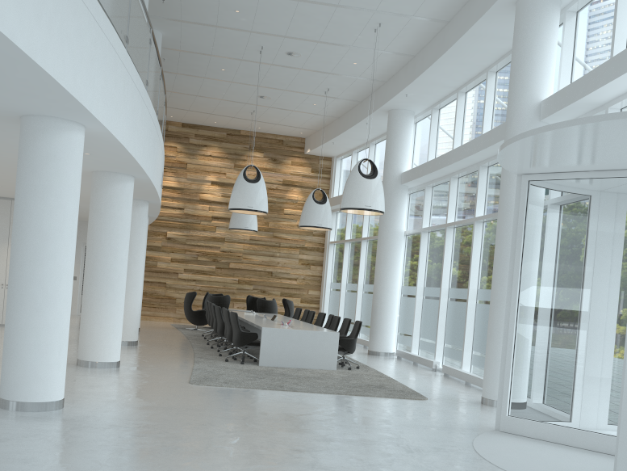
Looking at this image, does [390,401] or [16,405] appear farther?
[390,401]

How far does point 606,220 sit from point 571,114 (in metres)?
2.75

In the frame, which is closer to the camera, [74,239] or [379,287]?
[74,239]

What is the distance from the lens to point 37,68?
5848mm

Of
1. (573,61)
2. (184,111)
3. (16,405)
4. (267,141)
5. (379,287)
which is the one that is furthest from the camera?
(267,141)

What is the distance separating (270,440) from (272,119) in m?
16.9

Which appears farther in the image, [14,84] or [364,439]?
[364,439]

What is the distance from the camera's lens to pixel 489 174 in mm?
14110

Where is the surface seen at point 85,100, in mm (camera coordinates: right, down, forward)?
(-2201, -1294, 7085)

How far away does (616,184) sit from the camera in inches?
314

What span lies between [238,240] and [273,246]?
48.8 inches

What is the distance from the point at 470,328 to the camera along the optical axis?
1399 centimetres

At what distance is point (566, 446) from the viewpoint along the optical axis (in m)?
7.88

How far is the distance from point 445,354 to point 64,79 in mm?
11017

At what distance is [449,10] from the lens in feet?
43.4

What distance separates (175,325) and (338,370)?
991cm

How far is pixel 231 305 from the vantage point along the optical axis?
24.4 m

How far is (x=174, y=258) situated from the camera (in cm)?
2413

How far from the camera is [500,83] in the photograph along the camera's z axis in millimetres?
14069

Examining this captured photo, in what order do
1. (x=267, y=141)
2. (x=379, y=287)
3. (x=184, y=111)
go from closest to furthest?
(x=379, y=287)
(x=184, y=111)
(x=267, y=141)

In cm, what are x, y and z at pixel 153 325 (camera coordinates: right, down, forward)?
(-485, 274, 2159)

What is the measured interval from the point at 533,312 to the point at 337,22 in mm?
7964

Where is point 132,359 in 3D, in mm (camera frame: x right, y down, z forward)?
(-3228, 2218, 12658)
